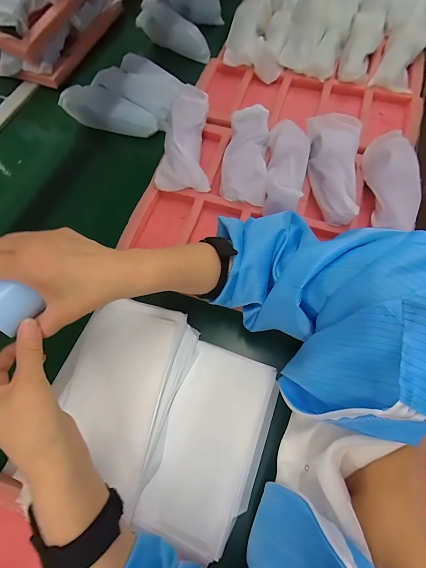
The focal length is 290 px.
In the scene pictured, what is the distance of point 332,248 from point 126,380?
302 millimetres

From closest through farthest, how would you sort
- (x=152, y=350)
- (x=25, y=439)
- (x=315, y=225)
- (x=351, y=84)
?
(x=25, y=439) < (x=152, y=350) < (x=315, y=225) < (x=351, y=84)

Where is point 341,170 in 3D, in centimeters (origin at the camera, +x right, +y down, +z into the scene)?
(19.8, -17.4, 44.6)

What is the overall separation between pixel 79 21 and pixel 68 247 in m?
0.721

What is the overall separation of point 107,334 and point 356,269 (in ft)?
1.035

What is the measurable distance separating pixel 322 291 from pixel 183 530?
1.060 ft

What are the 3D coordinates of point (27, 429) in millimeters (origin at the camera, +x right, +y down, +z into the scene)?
(-145, 114, 227)

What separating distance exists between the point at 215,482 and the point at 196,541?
0.061 meters

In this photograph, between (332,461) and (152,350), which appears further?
(152,350)

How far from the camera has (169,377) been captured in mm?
403

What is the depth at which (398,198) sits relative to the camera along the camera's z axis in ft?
1.425

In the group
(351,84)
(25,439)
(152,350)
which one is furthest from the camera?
(351,84)

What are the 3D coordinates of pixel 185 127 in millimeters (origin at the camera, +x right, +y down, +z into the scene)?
(-46, -261, 484)

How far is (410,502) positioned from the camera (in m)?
0.189

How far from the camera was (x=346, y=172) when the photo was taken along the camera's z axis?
44.5 centimetres

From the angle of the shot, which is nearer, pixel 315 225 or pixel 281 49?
pixel 315 225

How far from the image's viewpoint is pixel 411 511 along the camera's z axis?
0.186 meters

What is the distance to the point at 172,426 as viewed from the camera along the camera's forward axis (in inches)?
15.83

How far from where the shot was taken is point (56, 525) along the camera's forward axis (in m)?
0.221

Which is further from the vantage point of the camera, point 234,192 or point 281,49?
point 281,49

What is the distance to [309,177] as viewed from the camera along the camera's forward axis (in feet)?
1.607

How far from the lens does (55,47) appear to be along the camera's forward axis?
62.7cm

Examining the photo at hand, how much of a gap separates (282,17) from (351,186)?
445mm
